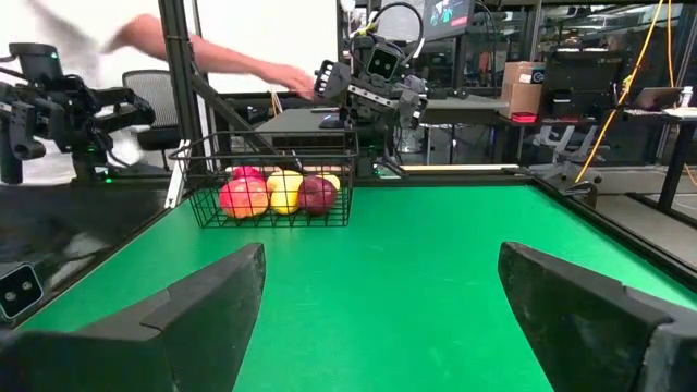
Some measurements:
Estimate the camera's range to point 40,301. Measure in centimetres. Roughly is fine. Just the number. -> 39
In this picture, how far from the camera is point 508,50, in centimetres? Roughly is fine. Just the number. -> 344
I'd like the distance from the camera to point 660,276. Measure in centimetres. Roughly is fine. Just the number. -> 43
